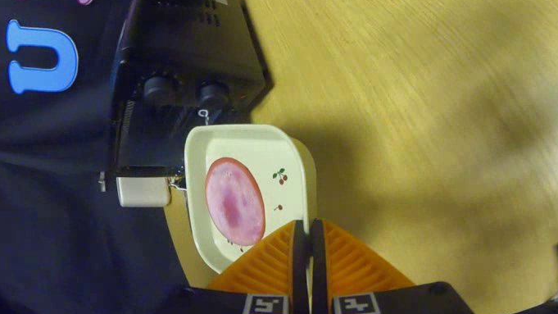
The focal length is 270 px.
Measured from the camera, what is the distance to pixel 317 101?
0.909 ft

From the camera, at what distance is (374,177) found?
0.766 feet

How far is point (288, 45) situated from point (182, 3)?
0.15m

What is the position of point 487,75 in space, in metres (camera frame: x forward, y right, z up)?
(0.137, 0.146, 0.059)

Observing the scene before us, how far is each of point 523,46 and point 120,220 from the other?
109.6cm

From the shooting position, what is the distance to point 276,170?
7.26 inches

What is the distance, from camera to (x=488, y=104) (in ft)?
0.46

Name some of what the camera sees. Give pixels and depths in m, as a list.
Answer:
- pale handle [142,191]: 0.695 m
- plate [282,193]: 0.181 m

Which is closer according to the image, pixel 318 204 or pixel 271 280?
pixel 271 280

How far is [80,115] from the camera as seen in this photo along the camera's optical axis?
80.9 centimetres

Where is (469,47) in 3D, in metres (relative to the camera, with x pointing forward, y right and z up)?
(0.143, 0.138, 0.086)

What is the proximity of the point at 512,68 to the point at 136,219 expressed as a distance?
106.1 cm

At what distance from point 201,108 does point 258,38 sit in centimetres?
16.0

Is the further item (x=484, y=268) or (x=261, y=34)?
(x=261, y=34)

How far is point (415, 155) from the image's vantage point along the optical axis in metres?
0.20

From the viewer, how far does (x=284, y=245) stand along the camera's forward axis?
0.414 ft

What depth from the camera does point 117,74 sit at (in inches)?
8.54

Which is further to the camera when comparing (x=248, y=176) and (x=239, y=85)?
(x=239, y=85)
